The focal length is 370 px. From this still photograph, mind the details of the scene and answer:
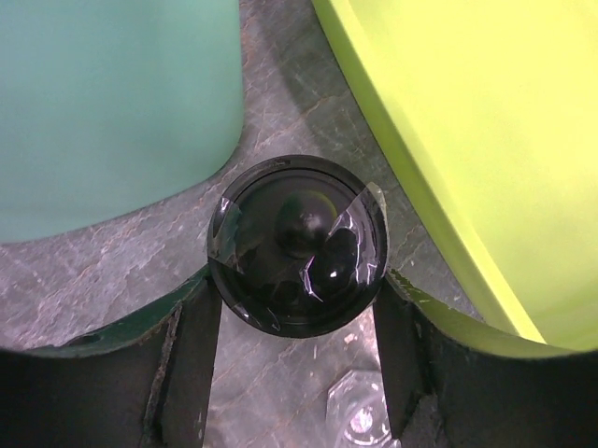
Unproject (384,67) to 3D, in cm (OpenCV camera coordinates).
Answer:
(5.6, -11.0, 25.6)

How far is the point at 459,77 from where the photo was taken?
0.854ft

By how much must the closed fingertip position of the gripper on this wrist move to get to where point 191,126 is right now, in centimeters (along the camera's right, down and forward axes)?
(-4.6, -6.2, 0.7)

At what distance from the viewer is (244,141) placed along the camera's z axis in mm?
242

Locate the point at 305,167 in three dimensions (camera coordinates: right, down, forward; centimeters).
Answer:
(0.0, -1.9, 12.4)

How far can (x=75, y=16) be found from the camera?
0.075 metres

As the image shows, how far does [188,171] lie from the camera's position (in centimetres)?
20.1

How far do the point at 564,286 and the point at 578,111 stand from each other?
0.128 meters

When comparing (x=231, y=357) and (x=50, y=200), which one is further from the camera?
(x=231, y=357)

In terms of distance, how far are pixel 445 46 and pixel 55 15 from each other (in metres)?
0.259

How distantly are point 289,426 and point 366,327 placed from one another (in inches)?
2.94

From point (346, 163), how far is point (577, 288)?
17.5 centimetres

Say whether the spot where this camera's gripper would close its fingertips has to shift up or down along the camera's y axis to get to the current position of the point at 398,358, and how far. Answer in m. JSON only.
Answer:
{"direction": "down", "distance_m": 0.021}

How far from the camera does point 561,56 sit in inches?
10.65

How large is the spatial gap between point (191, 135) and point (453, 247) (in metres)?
0.136

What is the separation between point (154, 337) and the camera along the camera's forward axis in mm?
78

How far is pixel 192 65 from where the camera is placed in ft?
0.398

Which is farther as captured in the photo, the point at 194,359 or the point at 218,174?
the point at 218,174

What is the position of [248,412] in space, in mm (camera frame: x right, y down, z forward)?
(-34, 111, 216)

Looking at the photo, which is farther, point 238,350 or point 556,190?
point 556,190

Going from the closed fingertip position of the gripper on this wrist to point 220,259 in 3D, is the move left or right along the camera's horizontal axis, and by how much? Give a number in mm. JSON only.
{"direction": "left", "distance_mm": 25}

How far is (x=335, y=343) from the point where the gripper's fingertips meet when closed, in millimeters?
96

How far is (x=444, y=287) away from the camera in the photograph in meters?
0.238

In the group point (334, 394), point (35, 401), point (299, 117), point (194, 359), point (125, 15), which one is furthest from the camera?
point (299, 117)

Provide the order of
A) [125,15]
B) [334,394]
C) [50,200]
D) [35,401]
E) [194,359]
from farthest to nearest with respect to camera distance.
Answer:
[334,394]
[50,200]
[194,359]
[125,15]
[35,401]

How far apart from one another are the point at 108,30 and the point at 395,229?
0.195 m

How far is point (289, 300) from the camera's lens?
11.6 centimetres
